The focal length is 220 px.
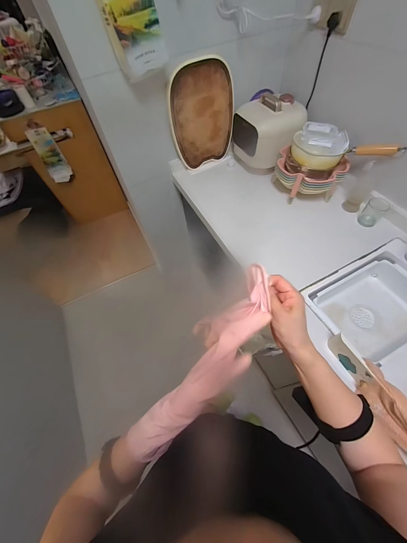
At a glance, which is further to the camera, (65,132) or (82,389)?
(82,389)

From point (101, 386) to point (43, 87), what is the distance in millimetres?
2205

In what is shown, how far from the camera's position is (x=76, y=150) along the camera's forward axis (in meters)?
1.590

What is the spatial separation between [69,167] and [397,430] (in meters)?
2.063

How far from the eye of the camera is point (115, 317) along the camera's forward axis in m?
1.980

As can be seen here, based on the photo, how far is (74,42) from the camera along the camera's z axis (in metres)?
0.627

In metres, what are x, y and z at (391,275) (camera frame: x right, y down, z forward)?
(0.673, 0.013, 0.787)

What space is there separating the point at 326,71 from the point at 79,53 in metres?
0.842

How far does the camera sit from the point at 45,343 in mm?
1562

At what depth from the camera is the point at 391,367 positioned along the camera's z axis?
825mm

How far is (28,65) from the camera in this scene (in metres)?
1.298

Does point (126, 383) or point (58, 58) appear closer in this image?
point (58, 58)

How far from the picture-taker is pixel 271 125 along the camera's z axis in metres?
0.829

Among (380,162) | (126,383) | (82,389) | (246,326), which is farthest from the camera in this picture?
(126,383)

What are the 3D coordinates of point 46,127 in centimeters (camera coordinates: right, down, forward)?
(-99.6, -91.4, 139.5)

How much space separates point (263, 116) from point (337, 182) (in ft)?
1.266

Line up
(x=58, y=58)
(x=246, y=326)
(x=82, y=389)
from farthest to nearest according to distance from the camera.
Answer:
(x=82, y=389) → (x=58, y=58) → (x=246, y=326)

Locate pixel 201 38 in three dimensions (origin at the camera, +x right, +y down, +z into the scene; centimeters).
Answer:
(-0.8, -78.4, 74.0)

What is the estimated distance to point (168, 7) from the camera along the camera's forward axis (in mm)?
646

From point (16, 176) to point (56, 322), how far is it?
124.6cm

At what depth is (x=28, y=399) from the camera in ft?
4.366

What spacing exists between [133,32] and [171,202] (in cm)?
66.6

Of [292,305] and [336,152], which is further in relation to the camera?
[336,152]
